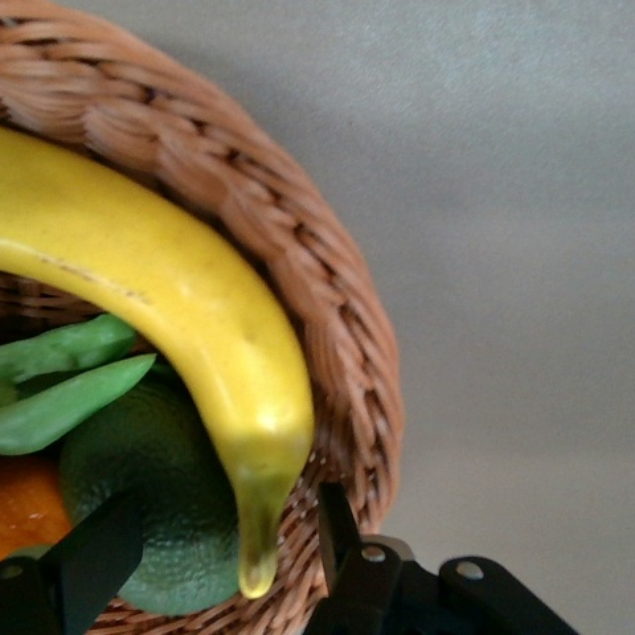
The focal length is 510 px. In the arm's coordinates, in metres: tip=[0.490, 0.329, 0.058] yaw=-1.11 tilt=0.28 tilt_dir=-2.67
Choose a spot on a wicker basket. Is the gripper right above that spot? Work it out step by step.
Wicker basket: pixel (46, 69)
Where the gripper would land: (226, 505)
Gap right in the picture ≈ -0.034 m
Gap up in the picture ≈ 0.126 m
Picture right, in the arm's axes = (cos(yaw), sin(yaw)) = (cos(-1.11), sin(-1.11)) = (0.445, -0.896)
Picture up, in the arm's axes = (-sin(yaw), cos(yaw)) = (0.896, 0.445)
Move = gap right * picture right + gap up * picture up = -0.034 * (0.445, -0.896) + 0.126 * (0.896, 0.445) = (0.098, 0.087) m
Target = tip + move = (0.490, 0.329) + (0.098, 0.087) = (0.588, 0.416) m
Length of the move = sqrt(0.098^2 + 0.087^2) = 0.131 m
Lined up (within 0.02 m)? 0.131 >= 0.02, so no
